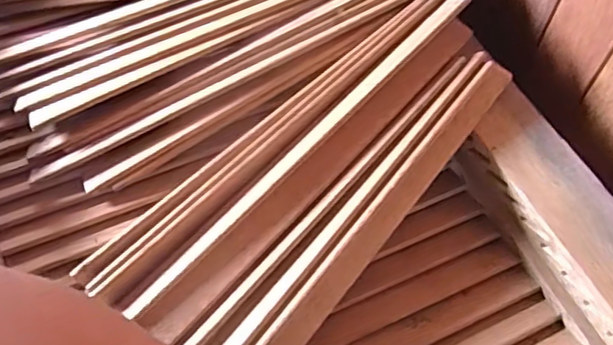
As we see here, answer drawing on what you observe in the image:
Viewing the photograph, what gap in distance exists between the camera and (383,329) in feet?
1.42

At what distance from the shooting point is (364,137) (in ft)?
1.48

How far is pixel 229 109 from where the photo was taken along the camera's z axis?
498mm

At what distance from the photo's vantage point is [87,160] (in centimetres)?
49.4

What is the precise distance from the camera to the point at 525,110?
19.14 inches

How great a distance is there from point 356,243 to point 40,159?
288 millimetres

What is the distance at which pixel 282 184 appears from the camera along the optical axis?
1.412ft

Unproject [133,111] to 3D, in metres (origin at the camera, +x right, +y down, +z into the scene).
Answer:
(-0.152, -0.054, 0.502)

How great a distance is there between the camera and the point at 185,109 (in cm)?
49.7

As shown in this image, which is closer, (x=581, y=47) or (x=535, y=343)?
(x=535, y=343)

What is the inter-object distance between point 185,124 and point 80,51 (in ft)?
0.45

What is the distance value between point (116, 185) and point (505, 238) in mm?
328

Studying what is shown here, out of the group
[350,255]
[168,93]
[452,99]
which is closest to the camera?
[350,255]

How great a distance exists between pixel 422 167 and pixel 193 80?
21.2cm

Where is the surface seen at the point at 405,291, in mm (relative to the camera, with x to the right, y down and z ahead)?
(78, 94, 448)

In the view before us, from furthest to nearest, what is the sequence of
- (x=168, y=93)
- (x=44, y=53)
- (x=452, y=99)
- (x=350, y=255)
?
1. (x=44, y=53)
2. (x=168, y=93)
3. (x=452, y=99)
4. (x=350, y=255)

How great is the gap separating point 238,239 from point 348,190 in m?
0.09

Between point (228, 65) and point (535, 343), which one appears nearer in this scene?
point (535, 343)

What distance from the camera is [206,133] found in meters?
0.50

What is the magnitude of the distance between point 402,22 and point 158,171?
9.76 inches

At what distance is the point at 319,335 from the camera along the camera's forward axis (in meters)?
0.43

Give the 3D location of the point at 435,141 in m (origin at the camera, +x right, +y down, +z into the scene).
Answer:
(0.101, -0.024, 0.448)
